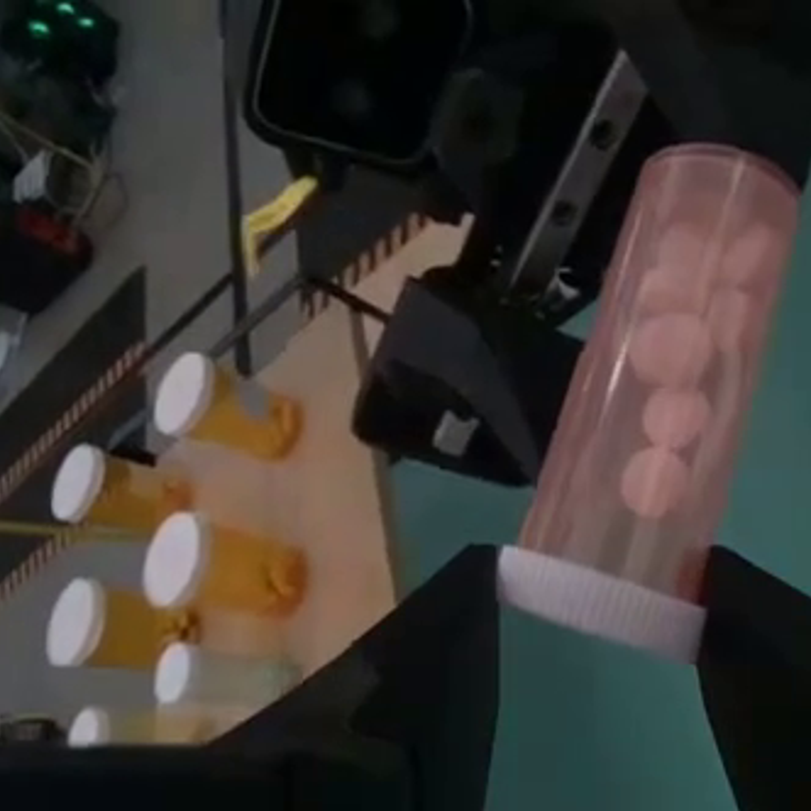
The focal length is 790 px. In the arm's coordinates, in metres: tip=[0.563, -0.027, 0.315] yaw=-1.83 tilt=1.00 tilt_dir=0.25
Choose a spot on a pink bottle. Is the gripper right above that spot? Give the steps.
Pink bottle: pixel (660, 401)
Where the gripper would land: (597, 584)
Error right in the image ≈ 0.020 m
Error up in the image ≈ 0.015 m
Image right, in the arm's axes = (cos(yaw), sin(yaw)) = (cos(-1.83), sin(-1.83)) = (-0.256, -0.967)
Image up, in the arm's axes = (-sin(yaw), cos(yaw)) = (0.967, -0.256)
Move = error right × image right + error up × image up = 0.020 × (-0.256, -0.967) + 0.015 × (0.967, -0.256) = (0.009, -0.023) m
Goal = tip + move = (0.563, -0.027) + (0.009, -0.023) = (0.572, -0.050) m
Length of the move = √(0.009² + (-0.023)²) = 0.025 m
Lined up (within 0.02 m)? 0.025 ≥ 0.02, so no
